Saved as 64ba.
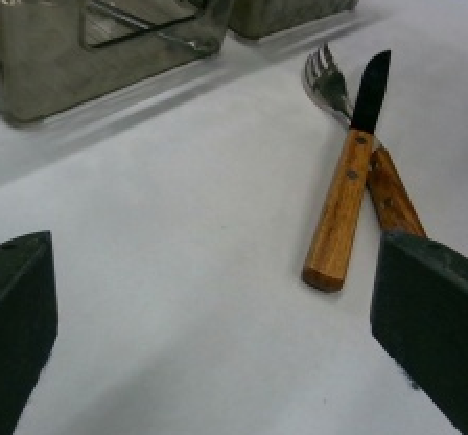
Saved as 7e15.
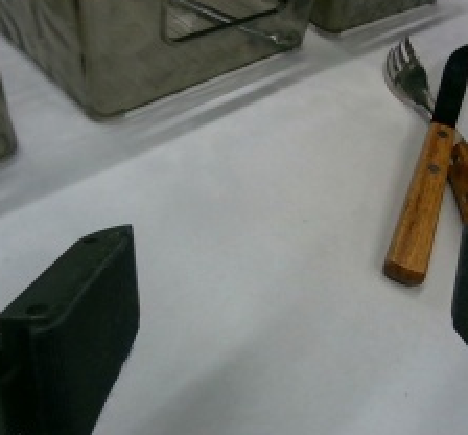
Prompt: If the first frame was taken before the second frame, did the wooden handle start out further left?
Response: yes

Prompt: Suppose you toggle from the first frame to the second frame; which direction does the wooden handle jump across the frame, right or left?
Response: right

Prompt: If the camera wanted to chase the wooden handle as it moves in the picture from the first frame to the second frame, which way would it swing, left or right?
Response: right

